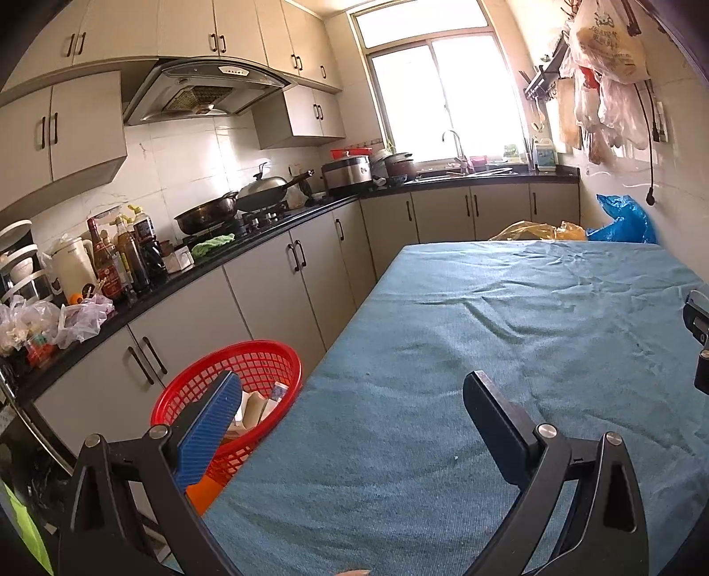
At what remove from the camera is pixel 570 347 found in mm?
216

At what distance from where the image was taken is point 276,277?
108.8cm

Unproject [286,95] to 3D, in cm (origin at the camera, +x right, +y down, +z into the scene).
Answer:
(-42.8, -128.4, 137.3)

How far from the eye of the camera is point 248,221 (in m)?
1.184

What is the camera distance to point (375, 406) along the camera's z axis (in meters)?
0.225

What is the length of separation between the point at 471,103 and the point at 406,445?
227.8 centimetres

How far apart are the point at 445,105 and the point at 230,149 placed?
1.618 m

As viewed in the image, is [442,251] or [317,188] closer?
[442,251]

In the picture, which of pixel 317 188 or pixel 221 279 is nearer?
pixel 221 279

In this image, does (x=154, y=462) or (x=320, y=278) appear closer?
(x=154, y=462)

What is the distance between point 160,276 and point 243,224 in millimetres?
540

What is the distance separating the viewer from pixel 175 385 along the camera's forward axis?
30.3 cm

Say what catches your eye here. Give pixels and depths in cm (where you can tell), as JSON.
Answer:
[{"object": "black countertop", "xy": [277, 228], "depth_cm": 108.0}, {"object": "white kettle", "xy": [73, 266]}, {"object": "wrinkled blue cloth", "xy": [509, 354], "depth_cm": 24.0}, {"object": "wok", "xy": [266, 194], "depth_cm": 129.1}, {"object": "rice cooker", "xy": [348, 170], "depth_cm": 164.2}]

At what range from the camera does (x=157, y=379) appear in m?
0.614

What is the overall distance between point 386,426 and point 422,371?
7.2 centimetres

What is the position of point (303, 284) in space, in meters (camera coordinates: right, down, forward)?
(-0.228, -0.047, 1.251)

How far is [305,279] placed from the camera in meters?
1.258

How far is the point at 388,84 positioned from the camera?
1769 mm
